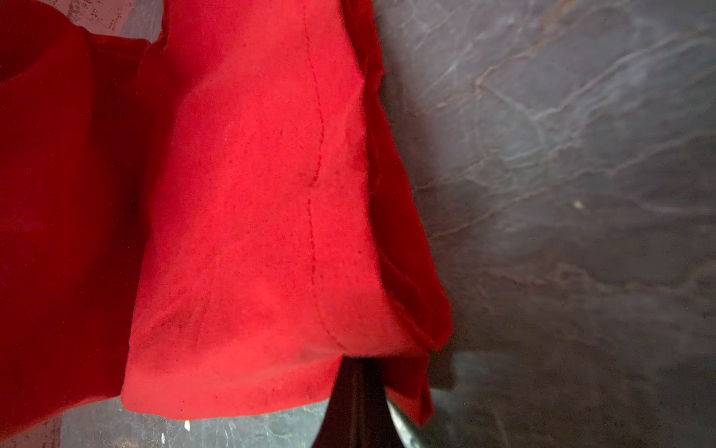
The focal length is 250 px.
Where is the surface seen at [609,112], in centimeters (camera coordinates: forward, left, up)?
(6.3, -6.5, 2.5)

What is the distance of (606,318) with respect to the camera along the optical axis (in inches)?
2.40

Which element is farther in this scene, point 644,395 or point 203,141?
point 203,141

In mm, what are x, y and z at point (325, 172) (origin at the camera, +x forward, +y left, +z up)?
(89, 10, 15)

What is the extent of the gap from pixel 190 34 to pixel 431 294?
0.218 metres

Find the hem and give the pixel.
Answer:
[339,246]

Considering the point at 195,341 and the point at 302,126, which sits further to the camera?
the point at 195,341

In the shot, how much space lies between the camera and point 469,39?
0.085m

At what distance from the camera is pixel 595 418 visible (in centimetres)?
6.1

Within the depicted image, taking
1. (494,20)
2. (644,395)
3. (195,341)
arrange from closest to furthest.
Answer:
(644,395) < (494,20) < (195,341)

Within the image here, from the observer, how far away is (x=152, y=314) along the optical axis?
0.482ft

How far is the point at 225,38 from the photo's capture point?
14.4 centimetres

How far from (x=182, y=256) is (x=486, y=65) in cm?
16.1

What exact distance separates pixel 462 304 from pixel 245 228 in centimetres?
8.7

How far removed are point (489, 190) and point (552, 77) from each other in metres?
0.033

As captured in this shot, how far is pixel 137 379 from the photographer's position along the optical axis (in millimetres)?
148

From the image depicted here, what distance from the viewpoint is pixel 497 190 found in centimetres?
7.7

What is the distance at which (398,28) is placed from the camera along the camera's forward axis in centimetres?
9.9
